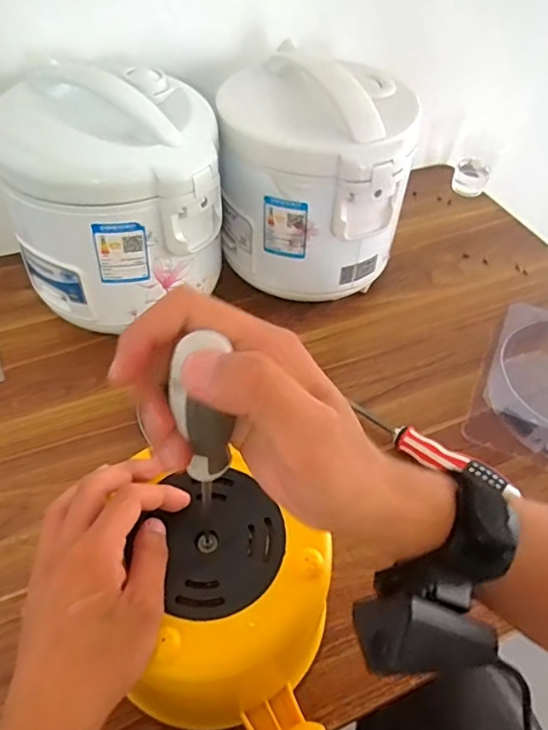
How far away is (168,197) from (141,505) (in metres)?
0.270

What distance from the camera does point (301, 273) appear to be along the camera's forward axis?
1.927 ft

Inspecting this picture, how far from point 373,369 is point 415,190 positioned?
394mm

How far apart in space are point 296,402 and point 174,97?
1.442 ft

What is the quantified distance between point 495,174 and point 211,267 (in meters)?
0.924

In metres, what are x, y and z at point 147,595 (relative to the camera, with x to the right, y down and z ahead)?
(-0.066, 0.121, 0.287)

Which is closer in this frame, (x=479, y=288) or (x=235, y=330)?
(x=235, y=330)

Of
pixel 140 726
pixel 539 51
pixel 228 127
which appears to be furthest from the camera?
pixel 539 51

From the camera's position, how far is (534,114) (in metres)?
1.126

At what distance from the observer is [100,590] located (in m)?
0.276

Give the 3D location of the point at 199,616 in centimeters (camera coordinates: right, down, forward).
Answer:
(-4.2, 14.1, 30.7)

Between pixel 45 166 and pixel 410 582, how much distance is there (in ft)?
1.345

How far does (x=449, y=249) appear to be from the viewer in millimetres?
728

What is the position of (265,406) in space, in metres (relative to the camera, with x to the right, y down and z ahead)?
(-0.003, 0.013, 0.177)

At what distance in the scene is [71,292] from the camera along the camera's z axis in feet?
1.740

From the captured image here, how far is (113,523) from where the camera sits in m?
0.296

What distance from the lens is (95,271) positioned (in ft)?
1.651

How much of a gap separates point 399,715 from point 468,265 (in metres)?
0.525

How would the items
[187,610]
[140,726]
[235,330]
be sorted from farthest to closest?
1. [140,726]
2. [187,610]
3. [235,330]

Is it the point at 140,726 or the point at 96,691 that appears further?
the point at 140,726

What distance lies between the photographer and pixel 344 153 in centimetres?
48.8

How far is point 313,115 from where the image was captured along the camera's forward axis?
0.534 meters

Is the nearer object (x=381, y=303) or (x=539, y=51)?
(x=381, y=303)
